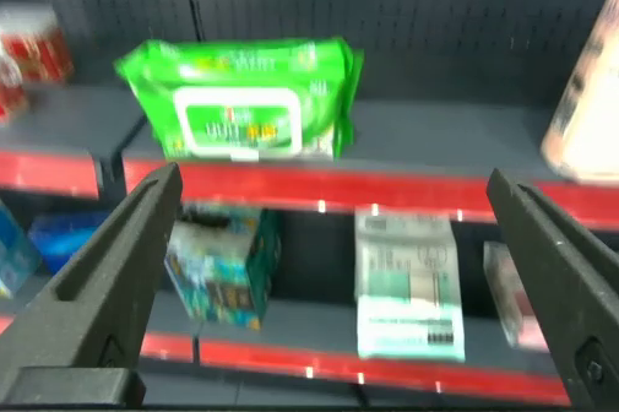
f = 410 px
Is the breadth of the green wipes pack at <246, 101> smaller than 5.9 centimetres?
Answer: No.
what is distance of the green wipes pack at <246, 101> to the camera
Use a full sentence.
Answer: The green wipes pack at <246, 101> is at a depth of 352 millimetres.
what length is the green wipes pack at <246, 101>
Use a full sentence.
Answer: Tip to tip, the green wipes pack at <246, 101> measures about 193 millimetres.
